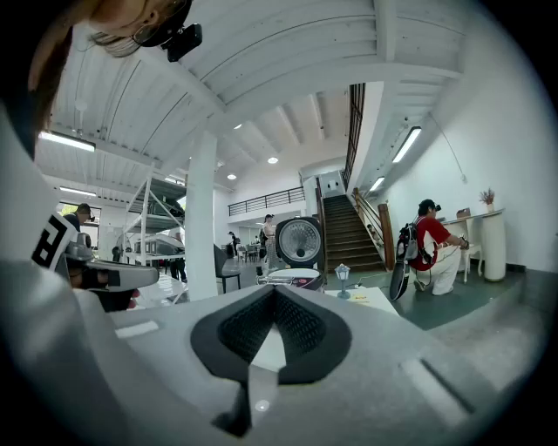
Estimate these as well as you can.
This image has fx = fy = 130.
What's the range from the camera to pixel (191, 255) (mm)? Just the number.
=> 1234
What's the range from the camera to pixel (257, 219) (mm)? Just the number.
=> 7167
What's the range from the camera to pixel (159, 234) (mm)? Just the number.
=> 1153
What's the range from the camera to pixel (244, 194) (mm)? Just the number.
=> 7594
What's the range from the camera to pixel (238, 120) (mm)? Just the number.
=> 1421
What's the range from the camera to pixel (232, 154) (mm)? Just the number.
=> 5954
